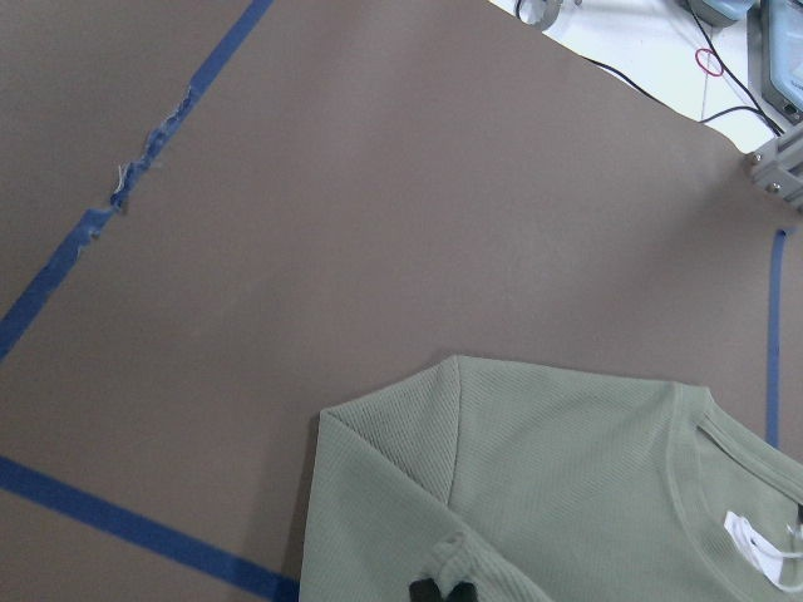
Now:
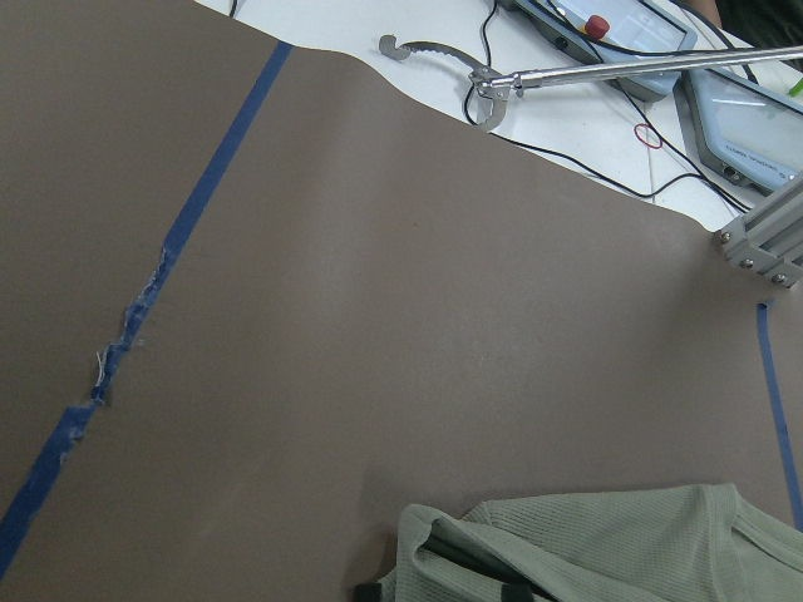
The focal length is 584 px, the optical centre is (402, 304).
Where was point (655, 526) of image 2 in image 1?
[620, 408]
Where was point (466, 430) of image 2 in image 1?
[451, 294]
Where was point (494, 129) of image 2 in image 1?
[544, 31]
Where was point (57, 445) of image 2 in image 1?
[76, 239]
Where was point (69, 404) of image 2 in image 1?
[90, 207]
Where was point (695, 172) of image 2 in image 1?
[753, 106]
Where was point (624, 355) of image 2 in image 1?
[624, 255]
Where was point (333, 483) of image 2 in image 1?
[318, 315]
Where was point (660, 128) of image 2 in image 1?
[724, 56]
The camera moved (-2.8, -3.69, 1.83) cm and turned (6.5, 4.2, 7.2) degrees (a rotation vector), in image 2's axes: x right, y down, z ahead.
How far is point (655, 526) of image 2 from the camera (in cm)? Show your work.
Match in image 1: (620, 408)
Lens distortion: small
With the camera's turn undone = (620, 408) rotated by (-6.5, -4.2, -7.2) degrees = (592, 449)
Disparity in y = 449 − 526 = -77 px
Pixels from centre = 449 − 304 = 145 px
Depth = (focal length × move down − pixels from centre × move ahead) / disparity = (584 × (-3.69) − 145 × 1.83) / (-77) = (-2154.96 − 265.35) / (-77) = -2420.31 / (-77) = 31.4 cm
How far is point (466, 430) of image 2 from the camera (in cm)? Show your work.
Match in image 1: (451, 294)
Lens distortion: small
With the camera's turn undone = (451, 294) rotated by (-6.5, -4.2, -7.2) degrees = (411, 357)
Disparity in y = 357 − 430 = -73 px
Pixels from centre = 357 − 304 = 53 px
Depth = (focal length × move down − pixels from centre × move ahead) / disparity = (584 × (-3.69) − 53 × 1.83) / (-73) = (-2154.96 − 96.99) / (-73) = -2251.95 / (-73) = 30.8 cm
